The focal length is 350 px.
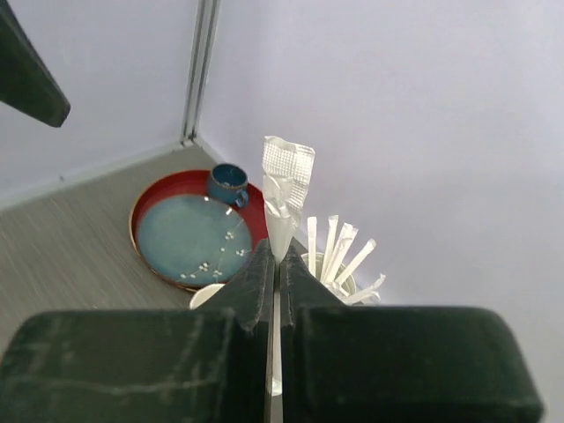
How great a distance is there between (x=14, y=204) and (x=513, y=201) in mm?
812

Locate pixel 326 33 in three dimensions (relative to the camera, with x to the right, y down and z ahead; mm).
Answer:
(71, -292, 562)

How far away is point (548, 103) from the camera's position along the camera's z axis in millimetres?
417

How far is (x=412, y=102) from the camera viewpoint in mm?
519

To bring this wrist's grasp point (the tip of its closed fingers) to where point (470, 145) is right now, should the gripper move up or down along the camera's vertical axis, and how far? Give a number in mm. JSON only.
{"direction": "up", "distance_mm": 112}

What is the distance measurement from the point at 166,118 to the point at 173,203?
0.255 metres

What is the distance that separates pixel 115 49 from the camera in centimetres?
61.2

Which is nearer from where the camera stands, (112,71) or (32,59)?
(32,59)

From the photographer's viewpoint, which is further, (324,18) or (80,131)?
(80,131)

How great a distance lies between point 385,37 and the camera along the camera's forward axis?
0.506 m

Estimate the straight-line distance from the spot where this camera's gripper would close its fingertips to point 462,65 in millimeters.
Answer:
448

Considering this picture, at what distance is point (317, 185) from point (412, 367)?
68.6 centimetres

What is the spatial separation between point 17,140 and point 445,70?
704 mm

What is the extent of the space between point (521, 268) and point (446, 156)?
7.97 inches

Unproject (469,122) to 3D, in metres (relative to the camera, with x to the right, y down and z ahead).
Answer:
(0.261, -0.124, 0.480)

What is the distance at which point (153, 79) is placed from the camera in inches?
28.14

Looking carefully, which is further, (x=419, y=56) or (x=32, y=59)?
(x=419, y=56)

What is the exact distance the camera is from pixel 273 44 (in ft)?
2.091

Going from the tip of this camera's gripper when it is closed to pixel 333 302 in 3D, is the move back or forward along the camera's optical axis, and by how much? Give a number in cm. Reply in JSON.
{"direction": "back", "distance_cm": 6.6}

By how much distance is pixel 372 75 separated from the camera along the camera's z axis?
1.778 ft

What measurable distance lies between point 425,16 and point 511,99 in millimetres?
159

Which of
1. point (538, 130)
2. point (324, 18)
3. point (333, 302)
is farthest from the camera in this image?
point (324, 18)

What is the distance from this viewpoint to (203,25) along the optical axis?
693mm

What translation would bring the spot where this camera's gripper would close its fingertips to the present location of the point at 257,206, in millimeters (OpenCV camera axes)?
(-54, -28, 621)

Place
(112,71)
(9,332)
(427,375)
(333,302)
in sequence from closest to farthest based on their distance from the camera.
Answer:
(427,375) < (333,302) < (9,332) < (112,71)

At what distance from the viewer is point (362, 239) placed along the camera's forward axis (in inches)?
27.23

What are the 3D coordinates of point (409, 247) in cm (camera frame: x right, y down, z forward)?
(23.0, 6.6, 62.8)
